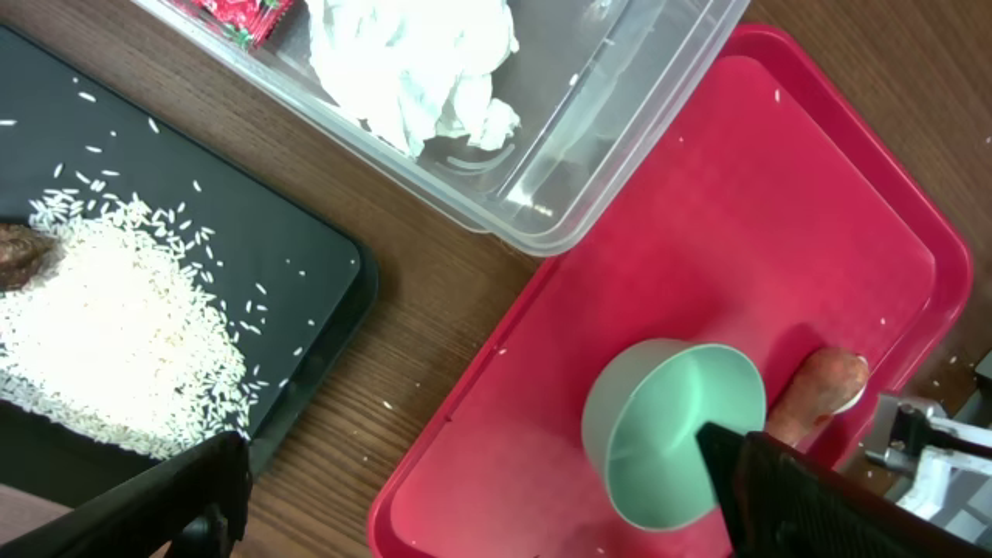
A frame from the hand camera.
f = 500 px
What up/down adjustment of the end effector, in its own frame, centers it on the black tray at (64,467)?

The up/down move of the end effector in its own frame that lines it up with the black tray at (64,467) is 138 mm down.

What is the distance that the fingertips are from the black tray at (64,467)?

Distance from the claw tips to the black tray is estimated at 300 mm.

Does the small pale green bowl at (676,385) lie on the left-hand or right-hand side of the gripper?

Compared with the jaws, the small pale green bowl is off to the right.

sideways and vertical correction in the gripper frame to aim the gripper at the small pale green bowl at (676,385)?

The in-plane displacement from the gripper axis to the small pale green bowl at (676,385) amounts to 122 mm right and 141 mm down.

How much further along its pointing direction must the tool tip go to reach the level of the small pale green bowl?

The remaining forward travel before the fingers are even with the small pale green bowl is 203 mm.

